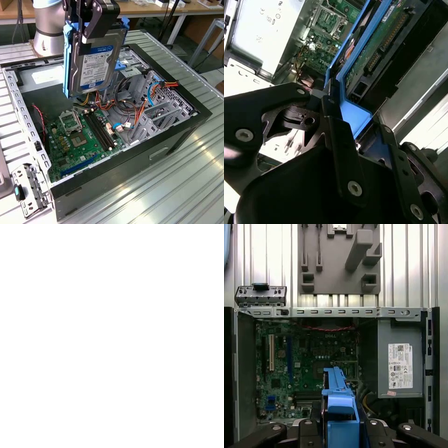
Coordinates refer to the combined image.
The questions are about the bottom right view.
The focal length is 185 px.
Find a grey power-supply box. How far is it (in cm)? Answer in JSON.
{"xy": [401, 359], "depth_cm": 31.6}
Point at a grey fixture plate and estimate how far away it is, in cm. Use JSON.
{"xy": [338, 256], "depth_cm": 46.3}
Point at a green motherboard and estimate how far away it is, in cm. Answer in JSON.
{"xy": [299, 359], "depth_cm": 44.8}
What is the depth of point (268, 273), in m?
0.464
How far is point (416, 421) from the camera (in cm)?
31.9
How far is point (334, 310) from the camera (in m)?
0.296
